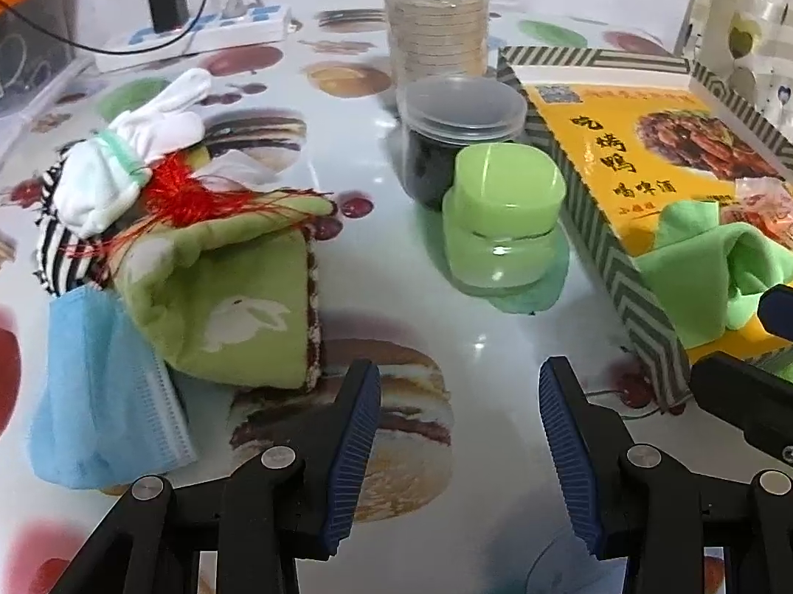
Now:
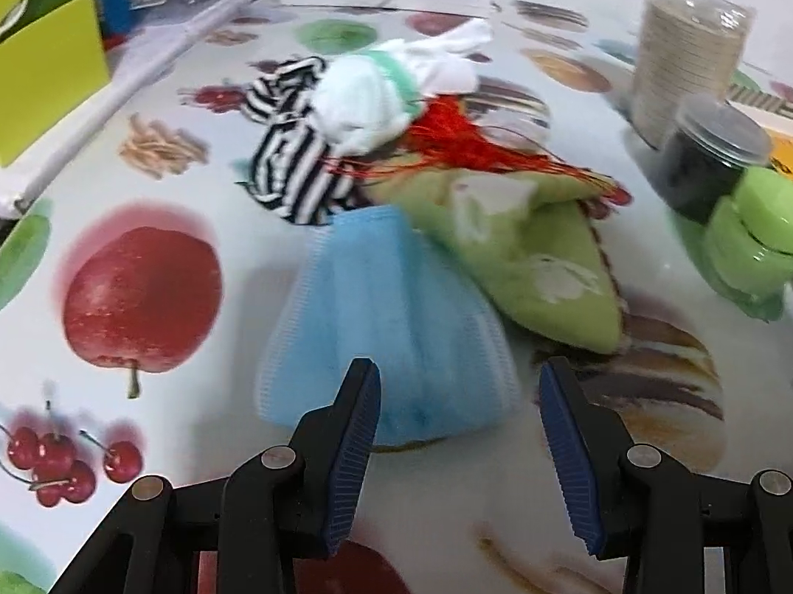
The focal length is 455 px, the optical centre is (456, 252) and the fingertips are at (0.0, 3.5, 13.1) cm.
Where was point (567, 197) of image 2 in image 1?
[241, 237]
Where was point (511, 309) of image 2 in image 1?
[174, 363]
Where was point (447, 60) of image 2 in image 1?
[162, 121]
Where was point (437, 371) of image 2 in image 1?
[111, 428]
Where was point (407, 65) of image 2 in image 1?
[126, 138]
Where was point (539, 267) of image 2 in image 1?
[222, 313]
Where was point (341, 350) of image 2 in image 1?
[52, 416]
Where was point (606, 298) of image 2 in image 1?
[292, 331]
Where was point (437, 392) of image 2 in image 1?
[112, 445]
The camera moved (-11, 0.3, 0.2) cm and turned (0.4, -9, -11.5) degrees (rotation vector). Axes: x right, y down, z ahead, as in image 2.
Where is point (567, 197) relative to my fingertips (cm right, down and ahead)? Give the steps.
In image 1: (241, 237)
Lens distortion: significant, but it mostly cancels in the depth
Without the rotation = (241, 237) rotated by (-0.4, 9, 11.5) degrees = (329, 208)
Shift in x = 329 − 567 = -238 px
Pixels from centre = 329 − 456 = -127 px
Depth = (focal length × move right − pixels from centre × move ahead) / shift = (455 × (-11) − (-127) × 0.2) / (-238) = (-5005 − (-25.4)) / (-238) = -4979.6 / (-238) = 20.9 cm
Right of the camera = (x − centre x) × depth / focal length = (567 − 456) × 20.9 / 455 = 5.1 cm
Down from the camera = (y − centre y) × depth / focal length = (197 − 252) × 20.9 / 455 = -2.5 cm
Offset = (right, down, depth) − fingertips = (5.1, -2.5, 20.9) − (0.0, 3.5, 13.1) = (5.1, -6.0, 7.8) cm
Between the fingers? no
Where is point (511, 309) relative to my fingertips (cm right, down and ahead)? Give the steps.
In image 1: (174, 363)
Lens distortion: too large to triangulate
Depth by eye ≈ 15.8 cm
Right of the camera = (x − centre x) × depth / focal length = (511 − 456) × 15.8 / 455 = 1.9 cm
Down from the camera = (y − centre y) × depth / focal length = (309 − 252) × 15.8 / 455 = 2.0 cm
Offset = (right, down, depth) − fingertips = (1.9, 2.0, 15.8) − (0.0, 3.5, 13.1) = (1.9, -1.5, 2.7) cm
Between the fingers? no
